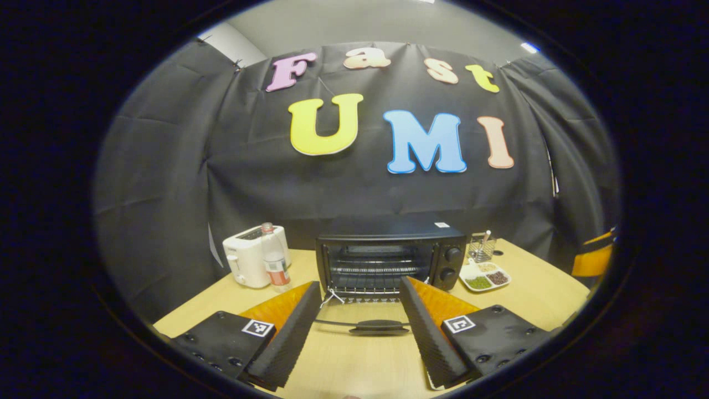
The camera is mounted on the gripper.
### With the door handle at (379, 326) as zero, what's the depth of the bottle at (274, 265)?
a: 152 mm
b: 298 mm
a

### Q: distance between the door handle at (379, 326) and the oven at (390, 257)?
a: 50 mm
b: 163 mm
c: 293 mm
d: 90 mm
c

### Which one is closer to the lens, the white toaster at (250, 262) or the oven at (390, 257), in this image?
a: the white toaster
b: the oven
a

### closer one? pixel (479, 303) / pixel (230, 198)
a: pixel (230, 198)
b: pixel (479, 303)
b

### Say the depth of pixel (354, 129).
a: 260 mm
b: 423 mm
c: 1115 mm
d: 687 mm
d

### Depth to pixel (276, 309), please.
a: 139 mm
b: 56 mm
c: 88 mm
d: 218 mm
c

